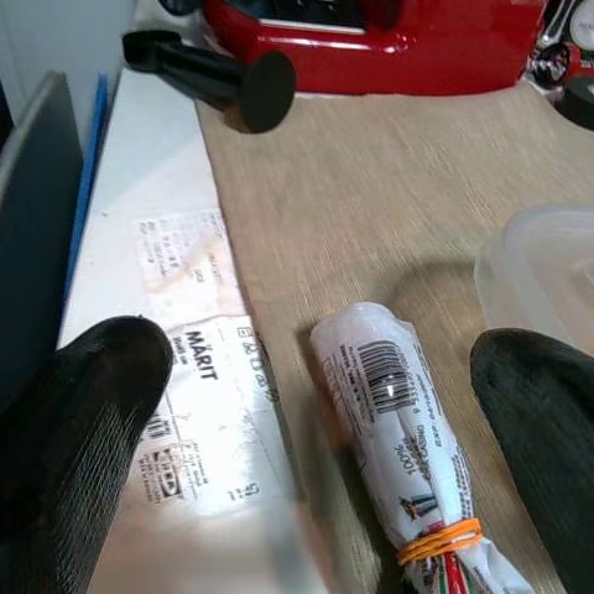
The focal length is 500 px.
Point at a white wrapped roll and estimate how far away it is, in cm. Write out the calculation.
Position in the image: (408, 438)
Opposite edges: (365, 484), (457, 442)
Apparent span = √((457 − 365)² + (484 − 442)²) = 101 px
Real span ≈ 3.1 cm
Depth = focal length × real span / apparent span = 500 × 3.1 / 101 = 15.3 cm
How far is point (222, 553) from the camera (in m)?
0.15
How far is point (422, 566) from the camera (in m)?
0.13
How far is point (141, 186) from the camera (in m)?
0.29
